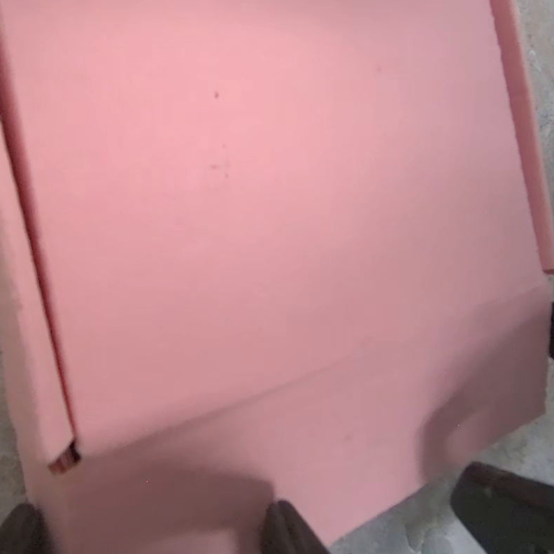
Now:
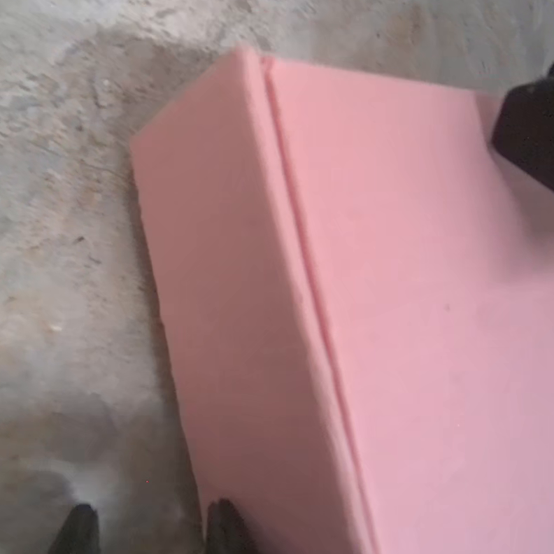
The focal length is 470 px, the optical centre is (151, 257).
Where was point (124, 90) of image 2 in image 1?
out of view
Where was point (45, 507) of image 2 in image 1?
out of view
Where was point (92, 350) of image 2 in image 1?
out of view
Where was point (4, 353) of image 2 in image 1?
out of view
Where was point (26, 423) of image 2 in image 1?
out of view
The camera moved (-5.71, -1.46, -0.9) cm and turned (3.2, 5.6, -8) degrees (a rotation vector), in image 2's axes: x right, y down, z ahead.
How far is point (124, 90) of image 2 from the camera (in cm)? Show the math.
Match in image 1: out of view, so can't triangulate
Depth ~ 12.0 cm
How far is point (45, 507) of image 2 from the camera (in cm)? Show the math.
Match in image 1: out of view, so can't triangulate
Depth ~ 9.5 cm
